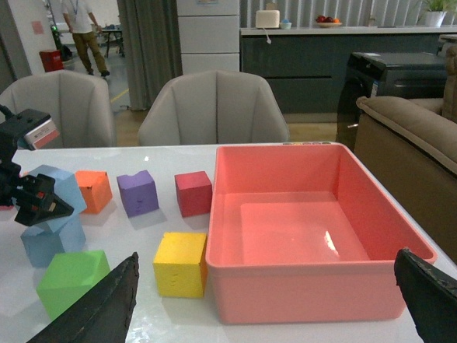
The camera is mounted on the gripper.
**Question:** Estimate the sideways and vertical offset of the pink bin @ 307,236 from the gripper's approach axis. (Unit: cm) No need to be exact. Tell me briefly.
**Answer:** Shift 12 centimetres right and 26 centimetres down.

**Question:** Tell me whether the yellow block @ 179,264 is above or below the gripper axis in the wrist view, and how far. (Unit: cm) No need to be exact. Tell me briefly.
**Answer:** Nudge it 20 centimetres down.

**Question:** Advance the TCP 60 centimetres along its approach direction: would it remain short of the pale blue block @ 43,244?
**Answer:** no

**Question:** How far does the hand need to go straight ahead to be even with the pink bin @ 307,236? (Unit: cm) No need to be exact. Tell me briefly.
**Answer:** Roughly 34 centimetres.

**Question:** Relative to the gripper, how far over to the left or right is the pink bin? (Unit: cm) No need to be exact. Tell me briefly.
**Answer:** I'd say 12 centimetres right.

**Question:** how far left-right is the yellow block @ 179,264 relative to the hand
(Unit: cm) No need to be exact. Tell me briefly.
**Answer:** Just about 7 centimetres left.

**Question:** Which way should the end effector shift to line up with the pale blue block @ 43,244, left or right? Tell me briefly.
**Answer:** The pale blue block @ 43,244? left.

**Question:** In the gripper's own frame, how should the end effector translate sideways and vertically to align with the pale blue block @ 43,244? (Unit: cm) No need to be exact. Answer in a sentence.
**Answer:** It's 27 centimetres left and 22 centimetres down in the gripper's frame.

